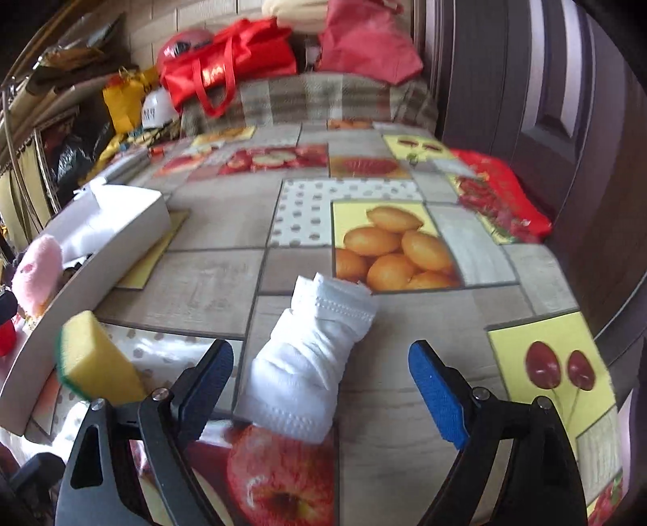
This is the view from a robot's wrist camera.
How far from the camera would you say pixel [330, 68] is? Roughly is fine. Answer: 50 centimetres
So how far away from us is pixel [299, 380] in this picture? Roughly is fine. Answer: 10 centimetres
Tell me how far into the scene pixel [231, 198] sits, measured from the camera. Roughly is fine. Answer: 26 centimetres
Distance of pixel [201, 238] from the lens? Roughly is fine. Answer: 22 centimetres
